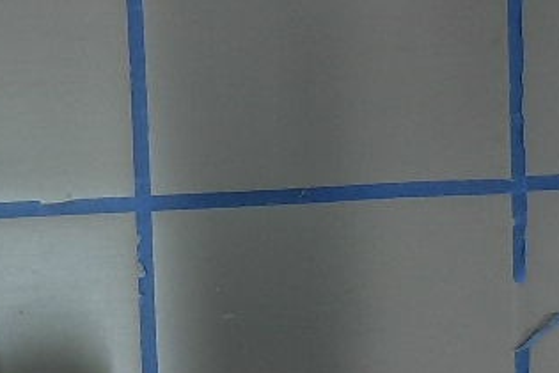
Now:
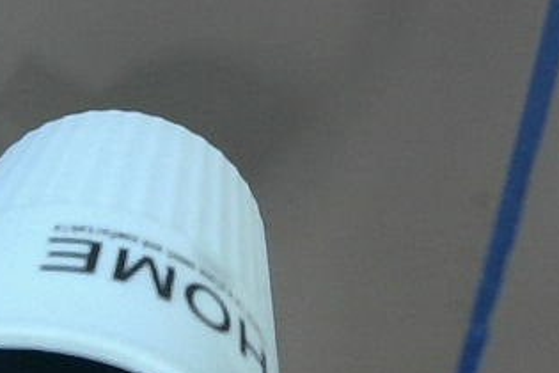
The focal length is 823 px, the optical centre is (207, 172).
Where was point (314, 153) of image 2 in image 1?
[399, 34]
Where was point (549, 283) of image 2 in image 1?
[551, 83]
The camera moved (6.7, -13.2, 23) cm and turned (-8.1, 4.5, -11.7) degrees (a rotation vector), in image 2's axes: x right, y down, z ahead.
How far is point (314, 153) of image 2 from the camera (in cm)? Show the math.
Match in image 1: (399, 34)
Lens distortion: small
Corrected for the turn = (399, 34) rotated by (8.1, -4.5, 11.7) degrees = (373, -49)
Disparity in y = -49 − 153 = -202 px
Pixels from centre = -49 − 172 = -221 px
Depth = (focal length × move down − pixels from centre × move ahead) ÷ disparity = (823 × (-13.2) − (-221) × 23) ÷ (-202) = (-10863.6 − (-5083)) ÷ (-202) = -5780.6 ÷ (-202) = 28.6 cm
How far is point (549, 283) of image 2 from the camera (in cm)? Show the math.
Match in image 1: (551, 83)
Lens distortion: small
Corrected for the turn = (551, 83) rotated by (8.1, -4.5, 11.7) degrees = (506, 33)
Disparity in y = 33 − 283 = -250 px
Pixels from centre = 33 − 172 = -139 px
Depth = (focal length × move down − pixels from centre × move ahead) ÷ disparity = (823 × (-13.2) − (-139) × 23) ÷ (-250) = (-10863.6 − (-3197)) ÷ (-250) = -7666.6 ÷ (-250) = 30.7 cm
